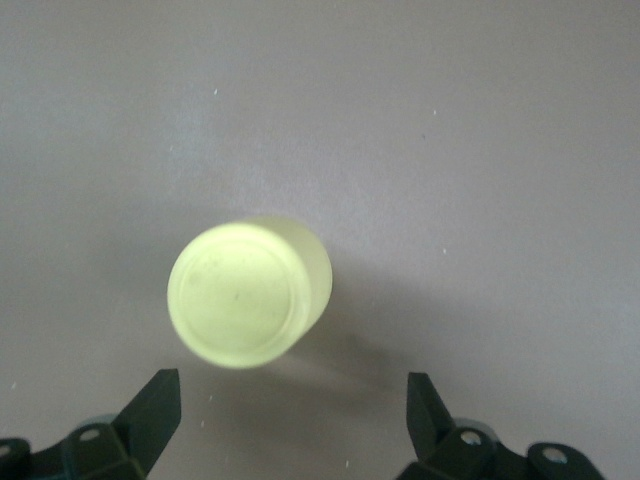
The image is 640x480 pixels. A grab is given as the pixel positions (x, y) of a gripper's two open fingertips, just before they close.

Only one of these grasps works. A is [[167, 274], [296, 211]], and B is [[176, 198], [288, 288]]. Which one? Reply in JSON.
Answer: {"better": "A", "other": "finger_hits_object"}

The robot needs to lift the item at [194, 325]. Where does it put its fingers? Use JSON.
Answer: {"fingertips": [[208, 214], [296, 362]]}

